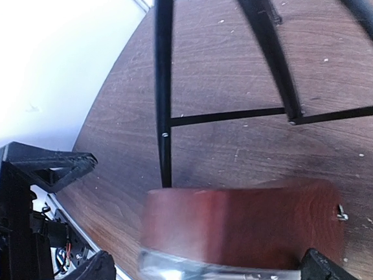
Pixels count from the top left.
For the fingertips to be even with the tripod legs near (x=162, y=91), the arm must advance 9.7 centimeters.
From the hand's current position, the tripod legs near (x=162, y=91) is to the left.
